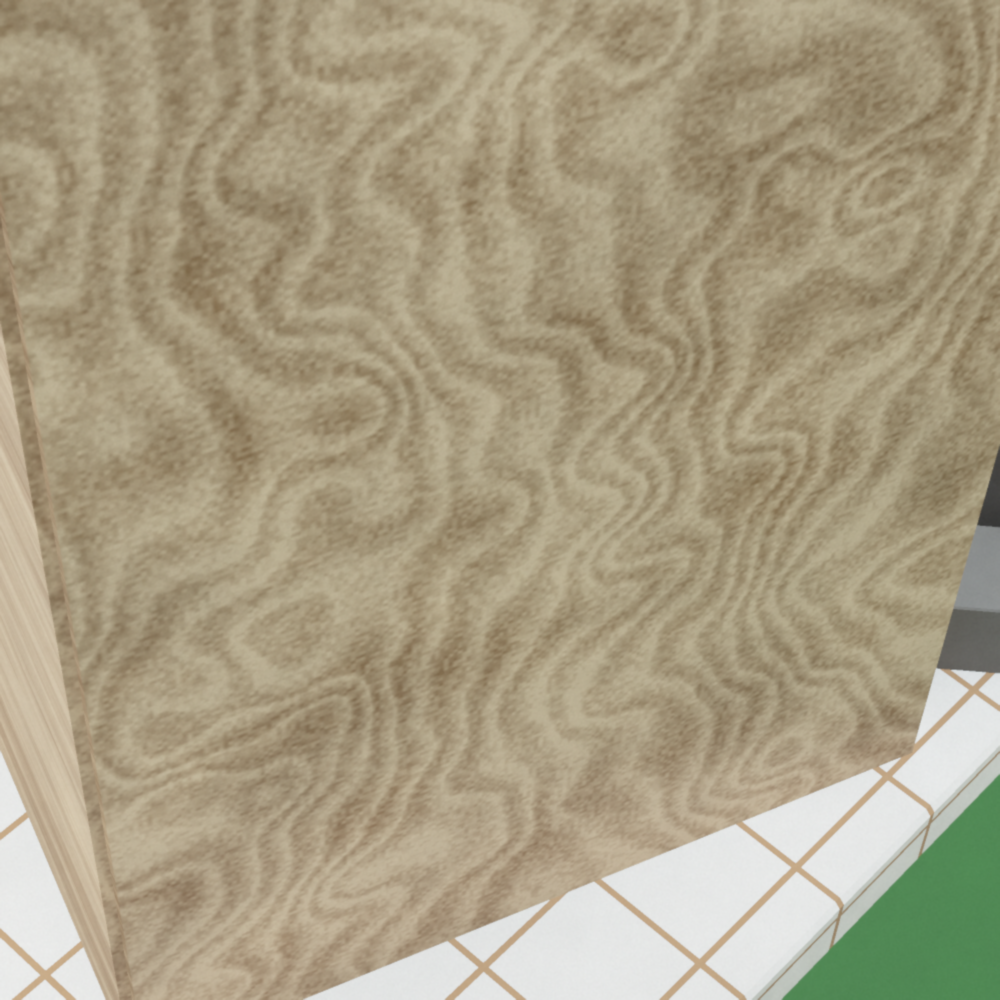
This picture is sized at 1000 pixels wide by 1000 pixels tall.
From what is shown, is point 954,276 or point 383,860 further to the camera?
point 383,860

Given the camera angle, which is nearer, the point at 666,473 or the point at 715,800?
the point at 666,473

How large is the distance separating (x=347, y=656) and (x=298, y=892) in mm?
106

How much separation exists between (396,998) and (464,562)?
191 mm

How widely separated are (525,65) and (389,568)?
154 millimetres

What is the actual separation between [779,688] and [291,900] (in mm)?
155

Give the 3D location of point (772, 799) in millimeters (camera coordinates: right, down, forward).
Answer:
(85, 94, 819)

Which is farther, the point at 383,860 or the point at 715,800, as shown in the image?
the point at 715,800

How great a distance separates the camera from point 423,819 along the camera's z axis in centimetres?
73.0

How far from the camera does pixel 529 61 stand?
1.711 feet

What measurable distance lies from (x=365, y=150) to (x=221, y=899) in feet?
0.88

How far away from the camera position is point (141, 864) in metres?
0.68

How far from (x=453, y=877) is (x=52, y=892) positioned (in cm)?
12.8

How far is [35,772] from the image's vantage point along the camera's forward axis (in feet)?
2.45

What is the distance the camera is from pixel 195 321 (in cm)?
53.4

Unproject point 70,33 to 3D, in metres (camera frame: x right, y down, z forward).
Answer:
(-0.076, -0.083, 0.464)

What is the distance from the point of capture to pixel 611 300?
59.1 cm

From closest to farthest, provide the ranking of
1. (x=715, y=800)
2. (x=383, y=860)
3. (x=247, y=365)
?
(x=247, y=365) → (x=383, y=860) → (x=715, y=800)

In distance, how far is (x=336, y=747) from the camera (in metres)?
0.68

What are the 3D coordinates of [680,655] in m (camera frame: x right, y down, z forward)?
(0.050, 0.043, 0.726)

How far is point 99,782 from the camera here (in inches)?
25.35

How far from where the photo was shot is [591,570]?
0.67 metres

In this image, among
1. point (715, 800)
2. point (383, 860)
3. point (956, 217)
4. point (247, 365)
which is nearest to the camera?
point (247, 365)
